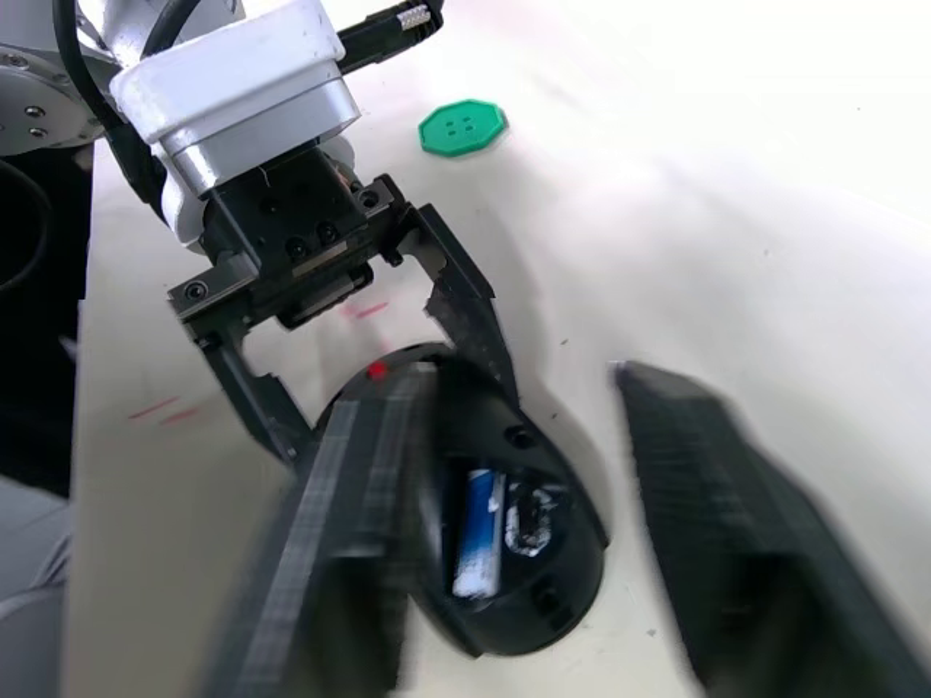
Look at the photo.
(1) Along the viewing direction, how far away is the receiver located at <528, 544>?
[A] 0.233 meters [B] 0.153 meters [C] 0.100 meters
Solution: [B] 0.153 meters
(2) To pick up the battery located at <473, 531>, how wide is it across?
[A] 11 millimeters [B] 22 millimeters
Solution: [A] 11 millimeters
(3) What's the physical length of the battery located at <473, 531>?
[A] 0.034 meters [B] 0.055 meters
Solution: [A] 0.034 meters
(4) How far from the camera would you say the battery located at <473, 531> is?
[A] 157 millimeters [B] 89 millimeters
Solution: [A] 157 millimeters
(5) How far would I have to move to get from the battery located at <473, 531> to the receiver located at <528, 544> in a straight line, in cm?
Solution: 1.6 centimeters.
